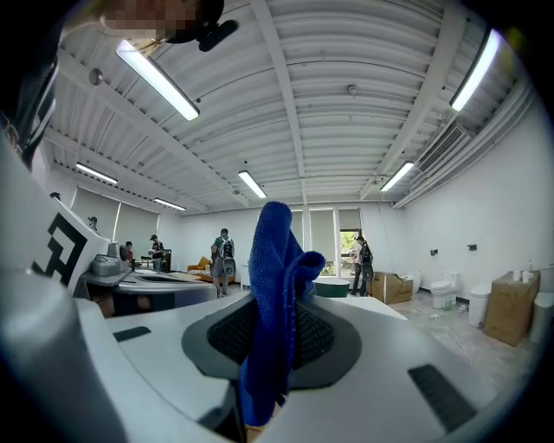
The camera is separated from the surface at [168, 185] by 3.04 meters.
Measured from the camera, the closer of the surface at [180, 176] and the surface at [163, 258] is the surface at [180, 176].
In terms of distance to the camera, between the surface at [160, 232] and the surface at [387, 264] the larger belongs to the surface at [160, 232].
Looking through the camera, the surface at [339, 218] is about 3.85 meters away.
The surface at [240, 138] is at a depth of 1.81 meters.
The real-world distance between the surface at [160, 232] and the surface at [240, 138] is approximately 4.66 meters.
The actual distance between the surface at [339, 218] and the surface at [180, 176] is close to 4.59 meters.
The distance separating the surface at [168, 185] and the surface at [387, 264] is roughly 6.69 meters.
